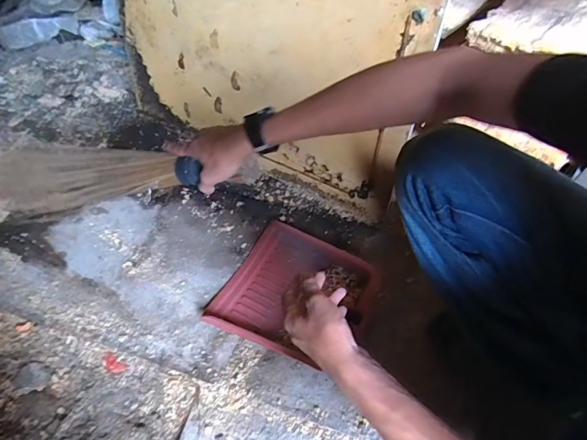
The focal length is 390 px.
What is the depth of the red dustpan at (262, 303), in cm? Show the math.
Endpoints: (237, 268), (362, 327)
Actual size: about 26.8 cm
Apparent size = sqrt((362 - 237)^2 + (327 - 268)^2) = 138 px
Distance = focal length * actual size / apparent size = 390 * 26.8 / 138 = 75.7 cm
